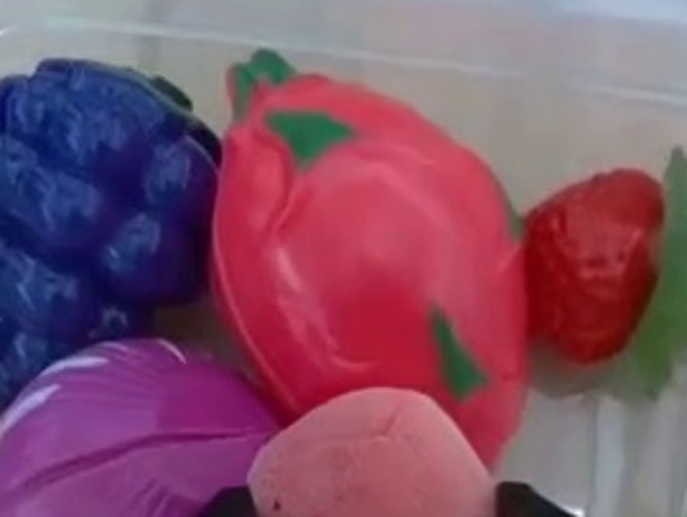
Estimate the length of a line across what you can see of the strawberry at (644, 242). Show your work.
Actual span ≈ 3.2 cm
Edges: (620, 169), (682, 352)
Apparent span = √((682 - 620)² + (352 - 169)²) = 193 px
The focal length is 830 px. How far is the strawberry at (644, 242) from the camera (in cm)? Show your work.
Distance = focal length × actual span / apparent span = 830 × 3.2 / 193 = 13.8 cm
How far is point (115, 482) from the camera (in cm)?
11.3
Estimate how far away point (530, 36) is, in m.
0.171
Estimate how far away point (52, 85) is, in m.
0.131
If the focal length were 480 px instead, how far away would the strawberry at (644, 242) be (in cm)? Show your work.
Distance = focal length × actual span / apparent span = 480 × 3.2 / 193 = 8.0 cm
